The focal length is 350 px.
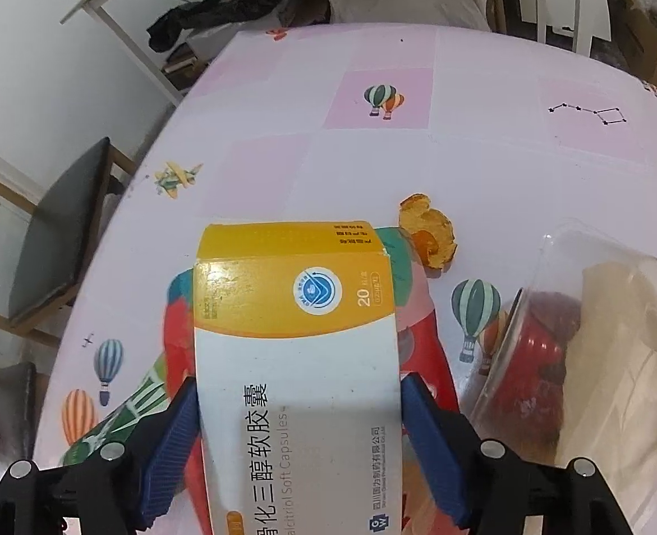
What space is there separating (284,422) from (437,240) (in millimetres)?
137

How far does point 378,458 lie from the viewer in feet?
0.35

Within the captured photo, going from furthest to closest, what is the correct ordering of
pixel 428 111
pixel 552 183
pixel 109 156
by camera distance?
pixel 109 156, pixel 428 111, pixel 552 183

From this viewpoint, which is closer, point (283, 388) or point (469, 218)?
point (283, 388)

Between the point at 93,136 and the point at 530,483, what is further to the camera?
the point at 93,136

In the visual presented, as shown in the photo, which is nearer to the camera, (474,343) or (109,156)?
(474,343)

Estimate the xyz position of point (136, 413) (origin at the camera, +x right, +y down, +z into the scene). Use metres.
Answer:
(-0.100, 0.075, 0.149)

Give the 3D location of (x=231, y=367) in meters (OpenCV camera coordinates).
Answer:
(-0.032, 0.033, 0.108)

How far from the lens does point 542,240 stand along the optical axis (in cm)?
18.7

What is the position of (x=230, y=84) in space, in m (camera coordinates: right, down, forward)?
(-0.122, -0.243, 0.394)

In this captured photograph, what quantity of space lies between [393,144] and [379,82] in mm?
91

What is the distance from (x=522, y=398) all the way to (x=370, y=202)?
16.7 centimetres

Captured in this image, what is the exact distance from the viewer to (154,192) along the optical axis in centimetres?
33.5

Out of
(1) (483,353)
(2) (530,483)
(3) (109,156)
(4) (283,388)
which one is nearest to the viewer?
(2) (530,483)

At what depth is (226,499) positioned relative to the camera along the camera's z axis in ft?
0.32

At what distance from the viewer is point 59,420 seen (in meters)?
0.24

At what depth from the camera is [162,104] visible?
1419 millimetres

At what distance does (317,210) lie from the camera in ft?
0.82

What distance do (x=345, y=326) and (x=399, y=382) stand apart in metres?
0.03

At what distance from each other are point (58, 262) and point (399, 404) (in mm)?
631

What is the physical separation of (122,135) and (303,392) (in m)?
1.65

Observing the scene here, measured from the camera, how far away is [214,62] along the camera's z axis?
1.497ft

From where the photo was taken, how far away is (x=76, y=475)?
58 millimetres
